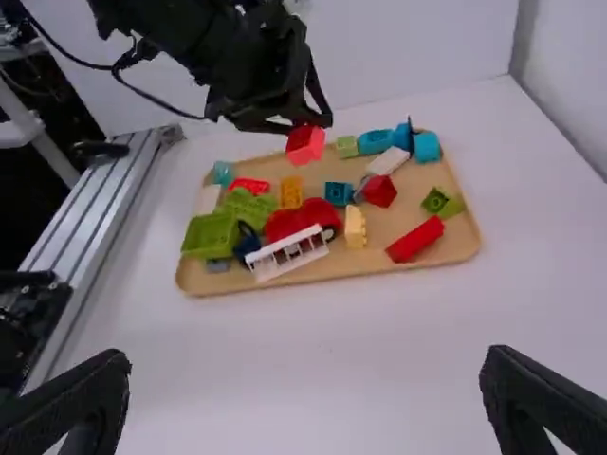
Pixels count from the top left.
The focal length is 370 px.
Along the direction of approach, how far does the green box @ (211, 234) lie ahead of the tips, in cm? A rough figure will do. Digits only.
38
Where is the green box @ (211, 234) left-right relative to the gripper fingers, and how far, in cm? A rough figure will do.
left: 13
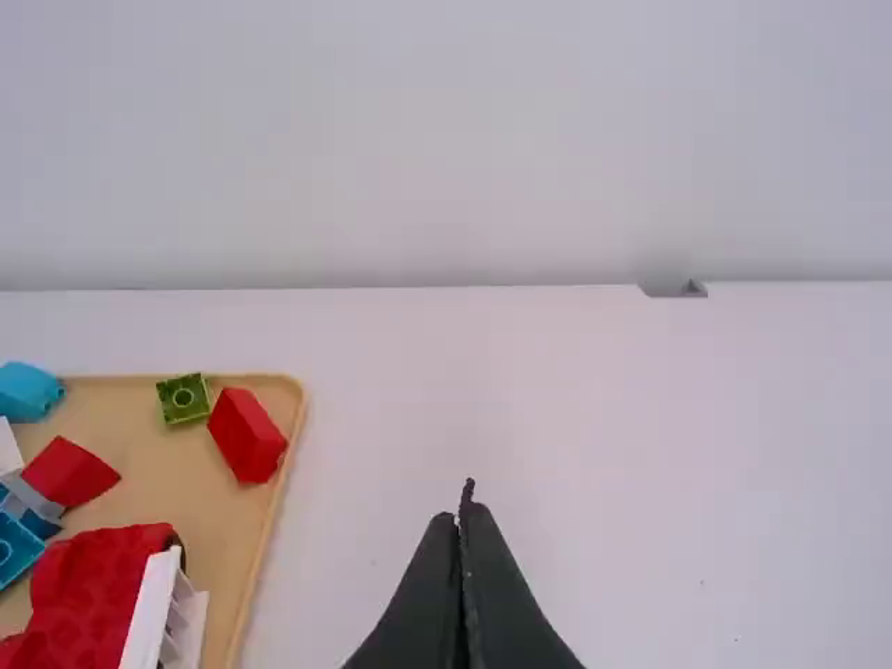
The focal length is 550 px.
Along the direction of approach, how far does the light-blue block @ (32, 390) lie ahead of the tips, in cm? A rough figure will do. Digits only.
26
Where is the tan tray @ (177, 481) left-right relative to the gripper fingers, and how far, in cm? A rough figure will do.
left: 18
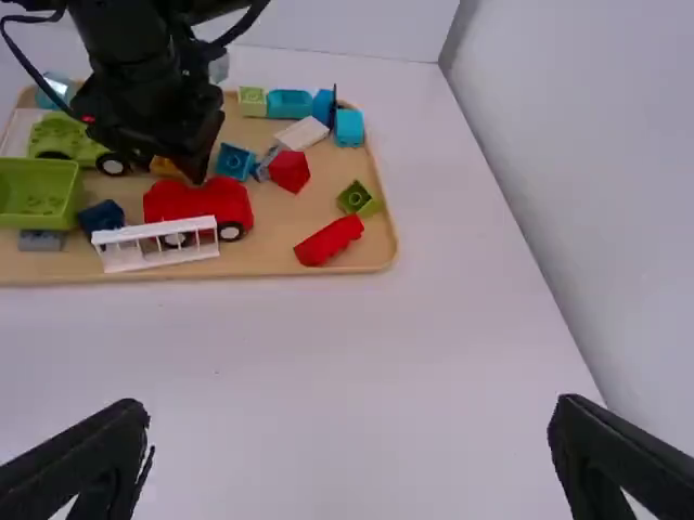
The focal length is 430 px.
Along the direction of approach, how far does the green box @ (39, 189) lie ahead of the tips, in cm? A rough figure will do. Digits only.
29
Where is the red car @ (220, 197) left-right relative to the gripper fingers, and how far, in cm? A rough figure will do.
left: 12
